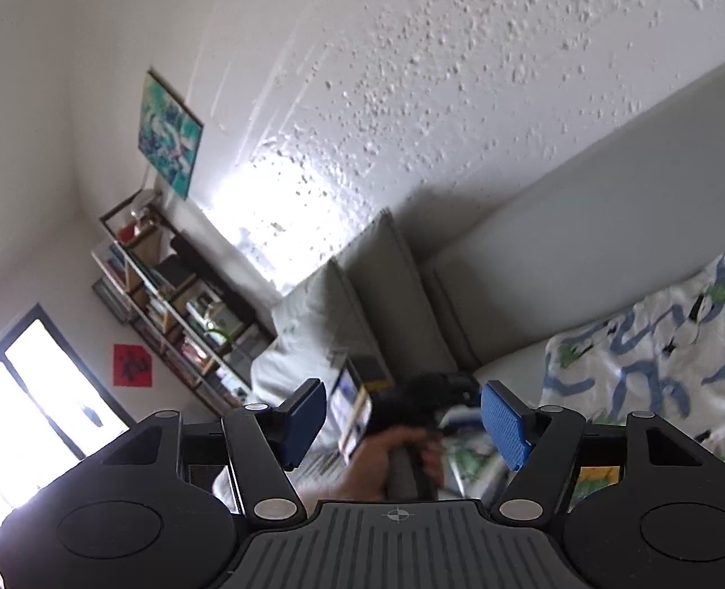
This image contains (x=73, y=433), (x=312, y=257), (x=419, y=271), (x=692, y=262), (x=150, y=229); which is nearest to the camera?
(x=692, y=262)

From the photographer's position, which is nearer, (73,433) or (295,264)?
(295,264)

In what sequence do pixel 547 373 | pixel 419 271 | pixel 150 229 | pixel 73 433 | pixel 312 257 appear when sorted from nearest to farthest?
pixel 547 373
pixel 419 271
pixel 312 257
pixel 150 229
pixel 73 433

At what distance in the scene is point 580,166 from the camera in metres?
0.69

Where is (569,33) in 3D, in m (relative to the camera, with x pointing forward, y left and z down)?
(0.589, -0.368, -0.493)

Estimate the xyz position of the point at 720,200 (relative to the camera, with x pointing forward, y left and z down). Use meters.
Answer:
(0.464, -0.563, -0.158)

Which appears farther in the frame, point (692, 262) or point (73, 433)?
point (73, 433)

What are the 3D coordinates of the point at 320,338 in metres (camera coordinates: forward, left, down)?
(1.093, 0.112, 0.114)

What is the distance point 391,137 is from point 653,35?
658 mm

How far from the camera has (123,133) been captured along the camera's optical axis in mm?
1746

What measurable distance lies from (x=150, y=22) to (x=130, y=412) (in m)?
2.67

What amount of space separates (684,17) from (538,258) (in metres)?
0.57

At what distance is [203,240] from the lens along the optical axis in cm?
190.2

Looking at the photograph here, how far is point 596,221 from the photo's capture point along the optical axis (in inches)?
25.90

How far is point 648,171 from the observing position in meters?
0.55

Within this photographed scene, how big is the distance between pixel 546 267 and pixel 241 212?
1.18 metres

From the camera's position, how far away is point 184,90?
1.30 m

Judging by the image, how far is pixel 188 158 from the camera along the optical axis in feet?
5.00

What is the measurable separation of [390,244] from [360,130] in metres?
0.31

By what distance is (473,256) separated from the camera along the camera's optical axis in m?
0.91

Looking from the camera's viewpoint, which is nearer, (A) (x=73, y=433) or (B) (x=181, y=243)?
(B) (x=181, y=243)

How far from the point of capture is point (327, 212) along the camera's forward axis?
4.196ft

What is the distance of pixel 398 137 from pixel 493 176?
25.5 centimetres
